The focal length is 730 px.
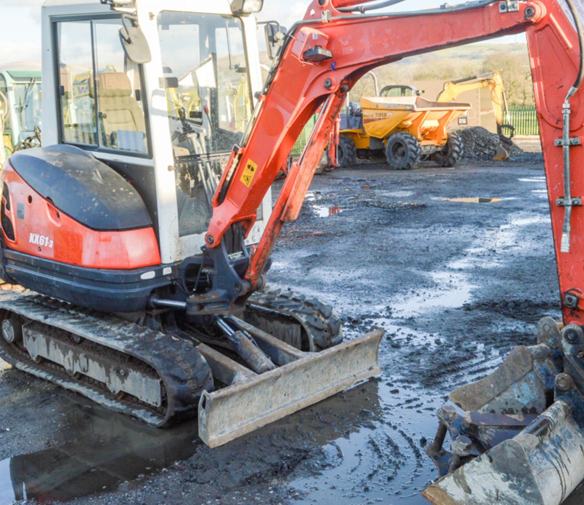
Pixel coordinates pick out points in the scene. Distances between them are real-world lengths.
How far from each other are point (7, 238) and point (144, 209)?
56.8 inches

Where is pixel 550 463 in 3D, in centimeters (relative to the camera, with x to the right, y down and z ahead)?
(125, 102, 347)

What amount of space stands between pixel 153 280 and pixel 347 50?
203cm

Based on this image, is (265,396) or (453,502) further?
(265,396)

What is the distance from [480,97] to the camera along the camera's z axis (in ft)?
84.8

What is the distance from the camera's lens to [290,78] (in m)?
4.48

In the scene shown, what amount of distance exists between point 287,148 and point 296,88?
40 cm

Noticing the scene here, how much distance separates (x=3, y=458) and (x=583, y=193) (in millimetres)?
3707

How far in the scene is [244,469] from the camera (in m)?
4.25

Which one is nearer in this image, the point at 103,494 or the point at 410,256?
the point at 103,494

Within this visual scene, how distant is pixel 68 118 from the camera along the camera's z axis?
554 cm

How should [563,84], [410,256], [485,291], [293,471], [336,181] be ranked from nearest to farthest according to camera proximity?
1. [563,84]
2. [293,471]
3. [485,291]
4. [410,256]
5. [336,181]

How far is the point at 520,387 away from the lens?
3886mm

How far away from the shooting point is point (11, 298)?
6.99 m

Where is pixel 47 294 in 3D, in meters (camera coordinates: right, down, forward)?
(-1.81, 0.31, 5.47)

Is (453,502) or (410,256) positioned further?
(410,256)

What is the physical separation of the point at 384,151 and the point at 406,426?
18.3m

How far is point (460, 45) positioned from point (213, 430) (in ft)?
8.83

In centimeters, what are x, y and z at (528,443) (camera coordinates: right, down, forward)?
(112, 91, 341)

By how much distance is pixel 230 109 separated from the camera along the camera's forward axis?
5.34m

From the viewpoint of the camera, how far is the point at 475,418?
3.80m

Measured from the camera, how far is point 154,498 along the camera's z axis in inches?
156

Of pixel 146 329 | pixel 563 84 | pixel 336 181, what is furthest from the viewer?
pixel 336 181
